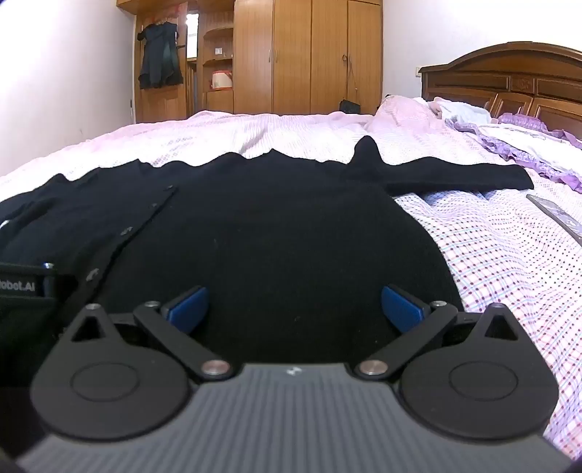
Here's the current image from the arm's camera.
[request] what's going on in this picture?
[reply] a black garment is spread out on a bed with a patterned pink and white cover, with a wooden wardrobe behind it and a gripper in the foreground.
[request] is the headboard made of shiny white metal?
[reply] no, the headboard is brown and looks like wood.
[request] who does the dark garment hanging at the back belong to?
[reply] i can't tell who owns it from a photo.
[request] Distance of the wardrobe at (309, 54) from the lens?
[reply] 8.4 ft
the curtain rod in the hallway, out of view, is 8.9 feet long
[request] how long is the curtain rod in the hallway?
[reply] 8.9 feet
